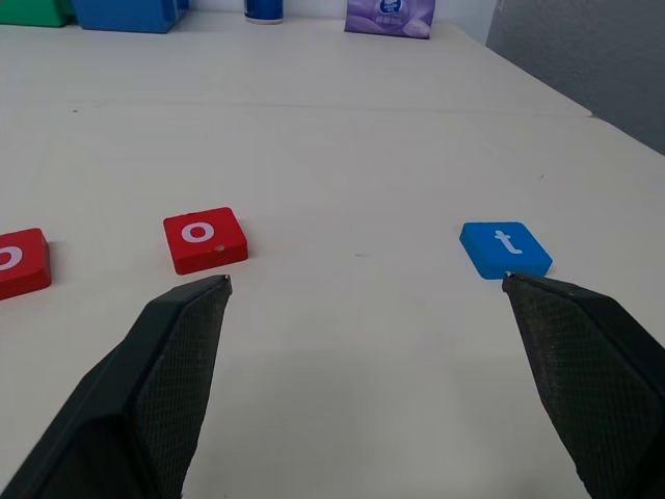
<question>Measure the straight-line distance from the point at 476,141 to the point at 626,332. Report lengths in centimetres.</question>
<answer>Approx. 27.5 cm</answer>
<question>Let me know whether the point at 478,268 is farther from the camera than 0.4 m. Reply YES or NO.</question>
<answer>NO</answer>
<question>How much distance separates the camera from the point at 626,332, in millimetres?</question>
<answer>Approx. 68 mm</answer>
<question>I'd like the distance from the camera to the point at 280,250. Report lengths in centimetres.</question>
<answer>Approx. 20.0 cm</answer>
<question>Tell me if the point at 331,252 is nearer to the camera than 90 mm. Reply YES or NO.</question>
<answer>NO</answer>
